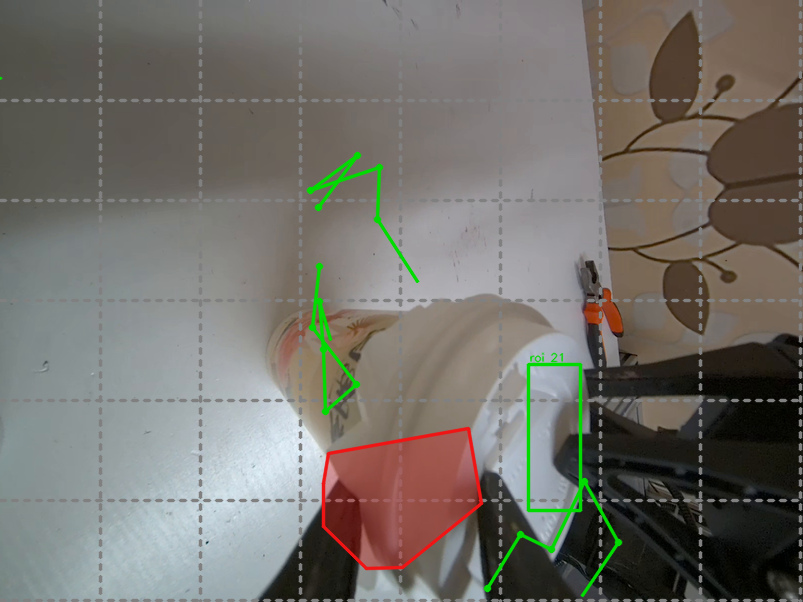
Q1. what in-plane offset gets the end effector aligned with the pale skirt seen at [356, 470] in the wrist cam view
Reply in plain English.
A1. In the wrist camera view, aligning the jaws with the pale skirt seen at [356, 470] takes a move of 17 mm left and 11 mm up.

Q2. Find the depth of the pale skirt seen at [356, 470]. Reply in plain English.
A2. The pale skirt seen at [356, 470] appears at a camera distance of 88 mm.

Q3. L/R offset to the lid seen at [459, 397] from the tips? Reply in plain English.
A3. The lateral offset of the lid seen at [459, 397] from the gripper fingertips is 10 mm right.

